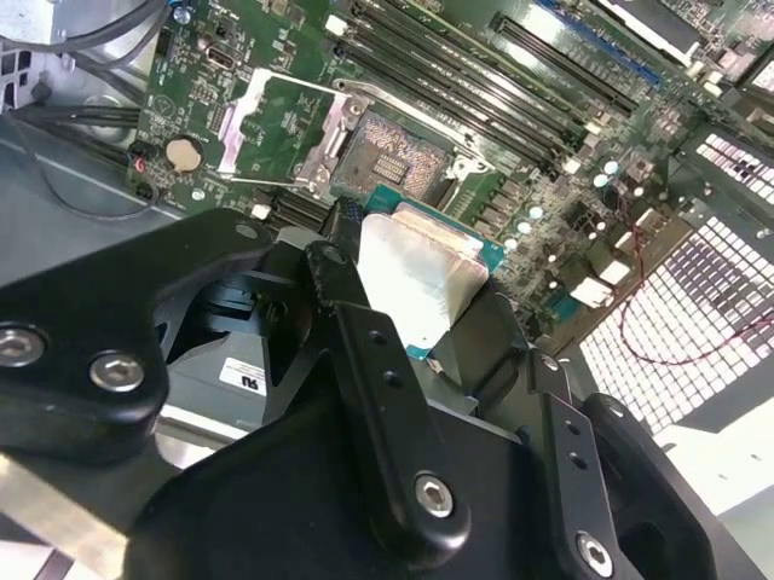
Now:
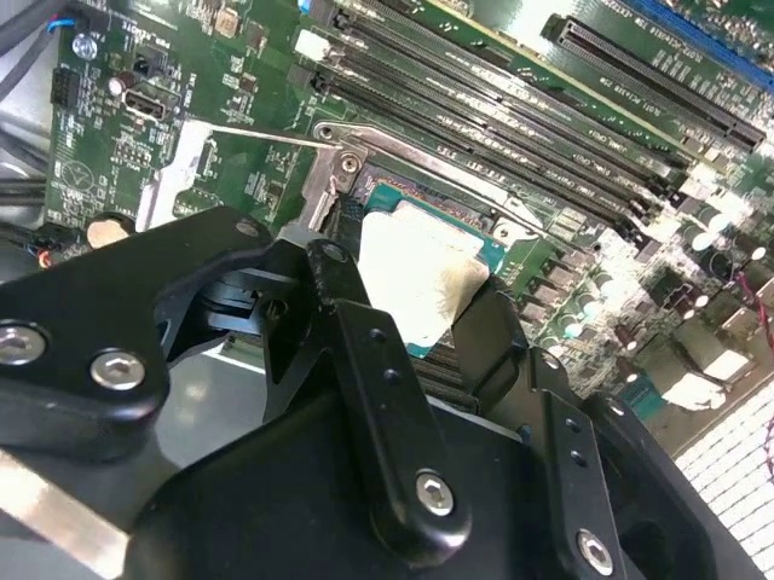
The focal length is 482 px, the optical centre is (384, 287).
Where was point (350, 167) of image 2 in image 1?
[356, 111]
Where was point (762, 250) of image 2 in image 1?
[640, 189]
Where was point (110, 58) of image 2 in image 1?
[197, 24]
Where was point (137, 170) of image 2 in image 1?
[206, 105]
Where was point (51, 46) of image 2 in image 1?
[154, 13]
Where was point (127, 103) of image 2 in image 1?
[209, 55]
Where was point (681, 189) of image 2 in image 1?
[584, 141]
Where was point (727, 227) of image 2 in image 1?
[618, 172]
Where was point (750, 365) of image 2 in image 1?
[631, 274]
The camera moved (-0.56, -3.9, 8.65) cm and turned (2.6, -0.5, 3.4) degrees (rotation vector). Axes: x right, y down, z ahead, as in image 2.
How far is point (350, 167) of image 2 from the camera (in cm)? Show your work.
Same point in image 1: (356, 111)
Lens distortion: small
With the camera's turn undone = (356, 111) rotated by (-2.6, 0.5, -3.4) degrees = (351, 137)
Parallax in y = 137 - 167 = -30 px
Pixels from centre = 137 - 287 = -150 px
Depth = (focal length × move down - pixels from centre × move ahead) / parallax = (482 × (-3.9) - (-150) × 8.65) / (-30) = (-1879.8 - (-1297.5)) / (-30) = -582.3 / (-30) = 19.4 cm
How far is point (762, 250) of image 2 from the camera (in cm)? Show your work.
Same point in image 1: (640, 189)
Lens distortion: small
With the camera's turn undone = (640, 189) rotated by (-2.6, 0.5, -3.4) degrees = (638, 196)
Parallax in x = 638 - 762 = -124 px
Pixels from centre = 638 - 384 = 254 px
Depth = (focal length × move right - pixels from centre × move ahead) / parallax = (482 × (-0.56) - 254 × 8.65) / (-124) = (-269.92 - 2197.1) / (-124) = -2467.02 / (-124) = 19.9 cm
